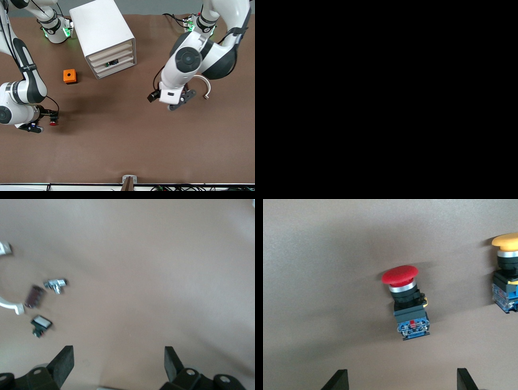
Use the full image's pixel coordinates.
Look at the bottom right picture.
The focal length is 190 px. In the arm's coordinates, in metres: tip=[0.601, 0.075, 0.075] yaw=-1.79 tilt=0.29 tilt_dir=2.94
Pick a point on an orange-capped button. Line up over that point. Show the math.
Orange-capped button: pixel (513, 270)
Going straight down, the gripper lands at: (404, 338)
Offset right in the picture ≈ 0.110 m
Offset up in the picture ≈ 0.078 m
Picture right, in the arm's axes = (cos(yaw), sin(yaw)) = (cos(-1.79), sin(-1.79)) = (-0.217, -0.976)
Picture up, in the arm's axes = (-sin(yaw), cos(yaw)) = (0.976, -0.217)
Move = offset right · picture right + offset up · picture up = 0.110 · (-0.217, -0.976) + 0.078 · (0.976, -0.217) = (0.052, -0.124) m
New position = tip + move = (0.601, 0.075) + (0.052, -0.124) = (0.653, -0.049) m
Length of the move = √(0.052² + (-0.124)²) = 0.134 m
Lined up to begin with (within 0.02 m)? 0.134 ≥ 0.02, so no
